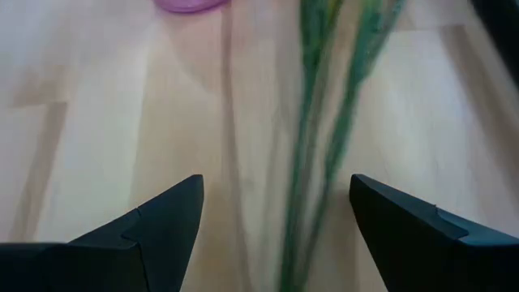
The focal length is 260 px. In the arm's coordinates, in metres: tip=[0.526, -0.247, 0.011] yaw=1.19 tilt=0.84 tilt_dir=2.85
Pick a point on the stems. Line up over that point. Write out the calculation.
Stems: at (336, 144)
Going straight down, the gripper lands at: (283, 191)
Error right in the picture ≈ 0.025 m
Error up in the picture ≈ 0.021 m
Picture right, in the arm's axes = (cos(yaw), sin(yaw)) = (cos(1.19), sin(1.19)) = (0.372, 0.928)
Picture up, in the arm's axes = (-sin(yaw), cos(yaw)) = (-0.928, 0.372)
Move = error right × picture right + error up × picture up = 0.025 × (0.372, 0.928) + 0.021 × (-0.928, 0.372) = (-0.010, 0.031) m
Goal = tip + move = (0.526, -0.247) + (-0.010, 0.031) = (0.516, -0.216) m
Distance to move = √((-0.010)² + 0.031²) = 0.033 m
Lined up already (within 0.02 m)? 0.033 ≥ 0.02, so no
